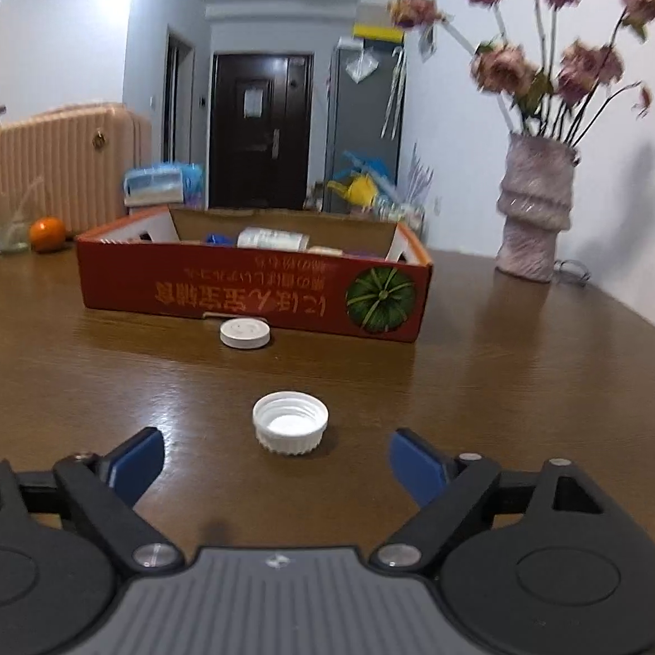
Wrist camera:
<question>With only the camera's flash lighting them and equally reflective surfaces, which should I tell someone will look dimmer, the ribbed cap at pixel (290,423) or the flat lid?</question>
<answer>The flat lid.</answer>
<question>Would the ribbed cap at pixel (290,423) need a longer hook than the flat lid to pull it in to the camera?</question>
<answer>No.</answer>
